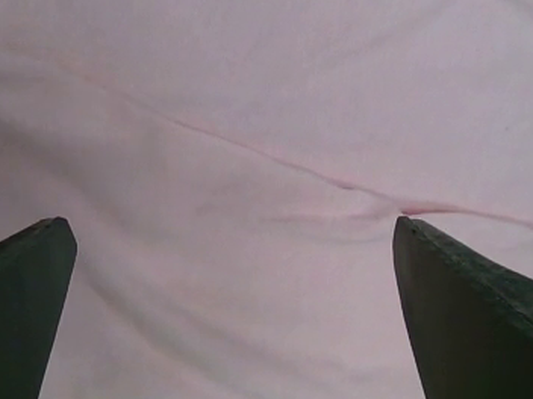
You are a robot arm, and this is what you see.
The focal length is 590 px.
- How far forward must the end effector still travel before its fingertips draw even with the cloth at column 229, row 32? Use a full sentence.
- The fingertips would draw even with the cloth at column 229, row 32 after a forward move of 4 inches.
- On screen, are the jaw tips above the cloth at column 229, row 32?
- No.
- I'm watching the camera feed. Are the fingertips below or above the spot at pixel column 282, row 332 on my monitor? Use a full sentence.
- The fingertips appear above the spot at pixel column 282, row 332 in the picture.
